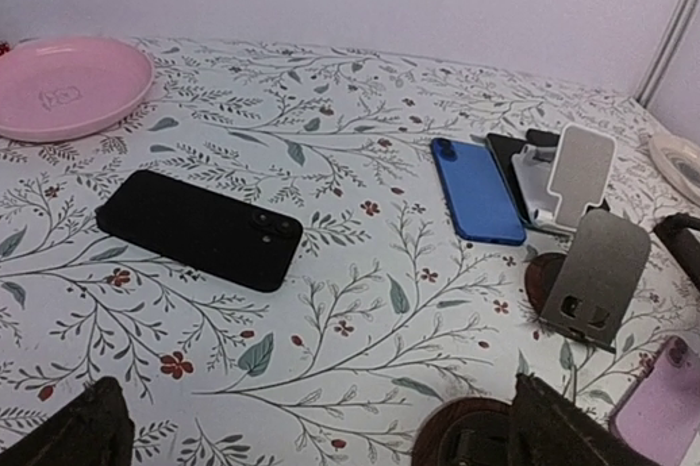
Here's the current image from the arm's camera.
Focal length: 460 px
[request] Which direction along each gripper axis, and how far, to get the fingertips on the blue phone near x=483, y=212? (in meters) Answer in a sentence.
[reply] Measured from the fingertips in the end effector's frame, the blue phone near x=483, y=212 lies 0.148 m right, 0.116 m down and 0.287 m forward.
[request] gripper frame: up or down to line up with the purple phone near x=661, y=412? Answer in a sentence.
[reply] To aim directly at the purple phone near x=661, y=412, the end effector must shift, in its own frame, down.
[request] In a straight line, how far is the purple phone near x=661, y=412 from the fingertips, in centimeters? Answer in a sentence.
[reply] The purple phone near x=661, y=412 lies roughly 34.2 cm from the fingertips.
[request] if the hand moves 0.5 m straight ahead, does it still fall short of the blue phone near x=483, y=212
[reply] No
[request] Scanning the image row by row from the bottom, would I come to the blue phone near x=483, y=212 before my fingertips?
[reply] No.
